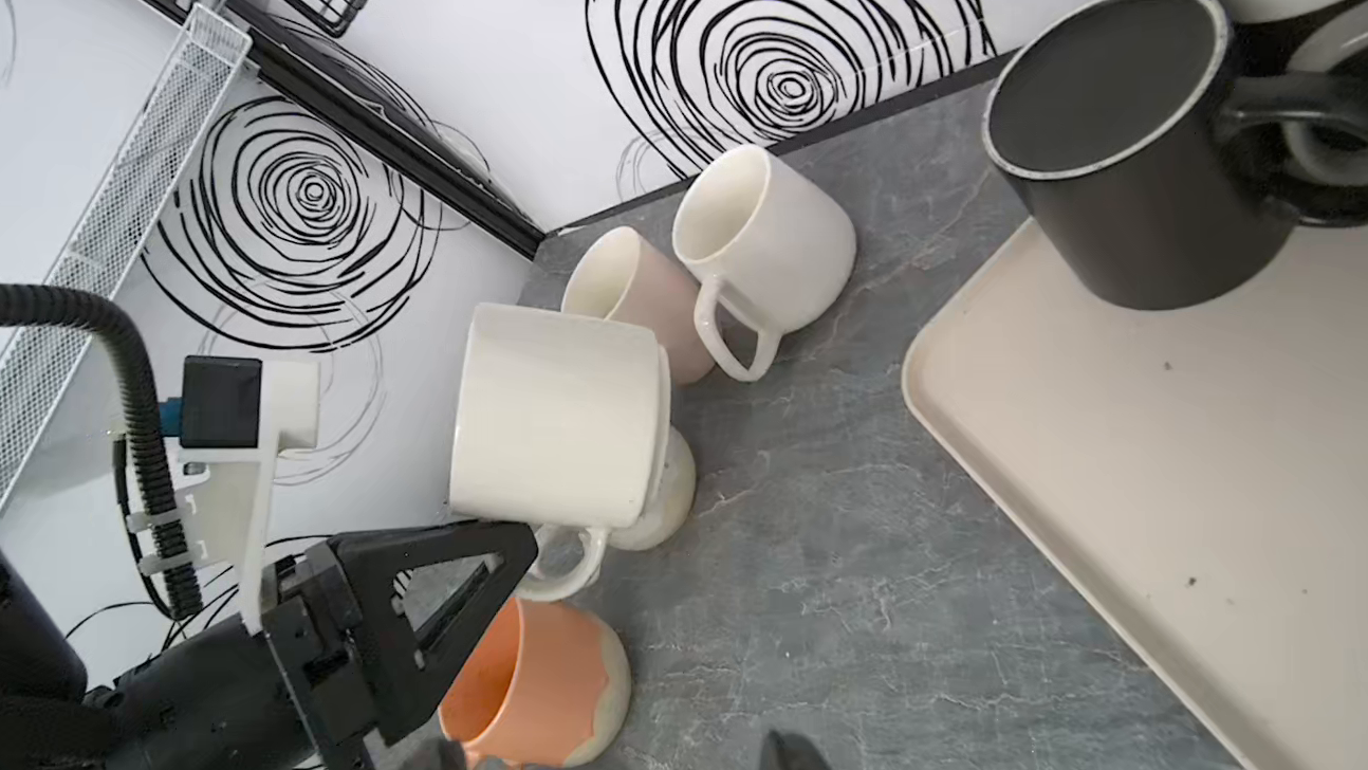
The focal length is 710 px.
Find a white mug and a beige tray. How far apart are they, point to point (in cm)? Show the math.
White mug: at (763, 234), depth ~ 41.4 cm
Beige tray: at (1327, 477), depth ~ 24.3 cm
Gap across the image ~ 19.0 cm
Depth gap = 41.4 - 24.3 = 17.1 cm
Straight-line distance = sqrt(gap across the image**2 + depth gap**2) = sqrt(19.0**2 + 17.1**2) = 25.6 cm
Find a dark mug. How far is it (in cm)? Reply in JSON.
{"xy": [1144, 172], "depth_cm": 24.8}
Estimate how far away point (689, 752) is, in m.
0.396
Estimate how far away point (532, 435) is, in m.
0.265
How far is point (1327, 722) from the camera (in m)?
0.219
